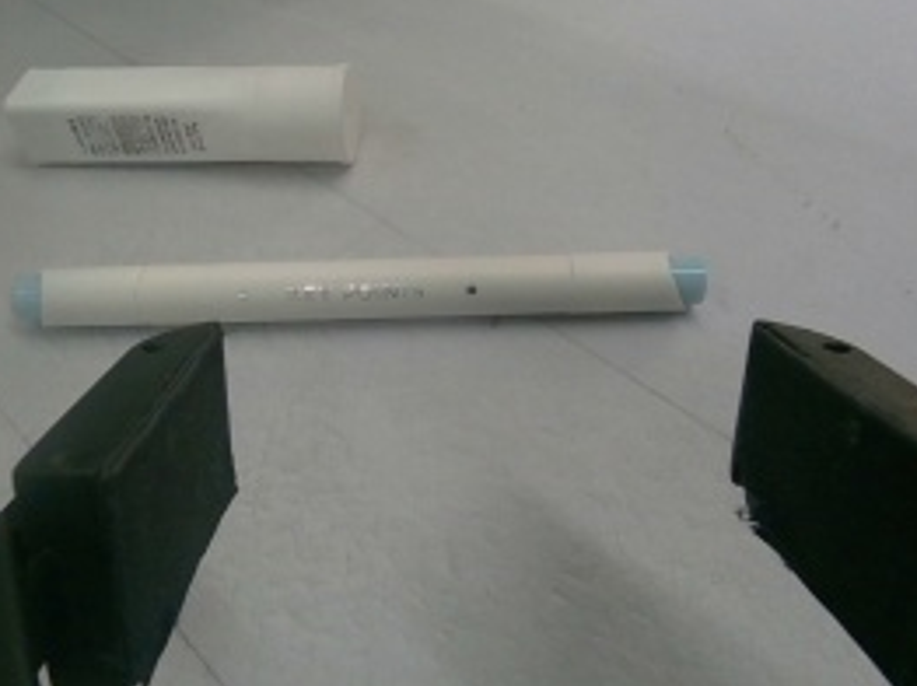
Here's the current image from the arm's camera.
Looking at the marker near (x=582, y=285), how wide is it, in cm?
1.2 cm
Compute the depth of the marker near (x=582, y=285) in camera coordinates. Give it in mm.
Around 159 mm.
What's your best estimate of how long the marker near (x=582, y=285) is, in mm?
It measures roughly 146 mm.
